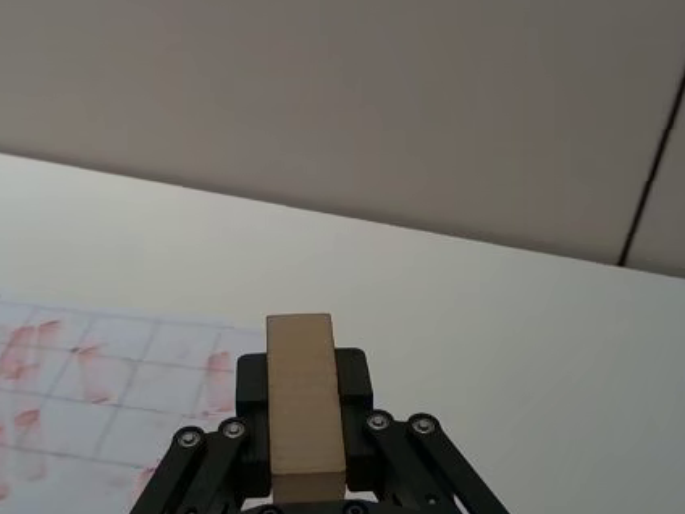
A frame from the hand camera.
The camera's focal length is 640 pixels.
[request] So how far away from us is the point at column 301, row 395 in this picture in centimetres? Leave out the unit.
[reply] 15.6
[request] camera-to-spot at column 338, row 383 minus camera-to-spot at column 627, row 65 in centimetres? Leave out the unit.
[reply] -21.4
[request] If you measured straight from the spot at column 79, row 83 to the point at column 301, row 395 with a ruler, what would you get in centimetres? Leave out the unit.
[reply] 39.6
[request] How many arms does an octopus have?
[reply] An octopus has eight arms.
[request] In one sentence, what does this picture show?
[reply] It shows a black mechanical gripper grasping a tan block over a white surface, next to a gridded paper with red marks.
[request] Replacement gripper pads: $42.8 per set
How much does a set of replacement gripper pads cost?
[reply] $42.8 per set
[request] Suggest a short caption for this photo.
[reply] Gripper holding a wooden block
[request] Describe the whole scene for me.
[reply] A black gripper at the bottom of the view holds a light brown rectangular block. Behind it is a white surface with a sheet of paper on the left, marked with a grid and reddish smudges. A plain greyish panel with a dark seam fills the background.
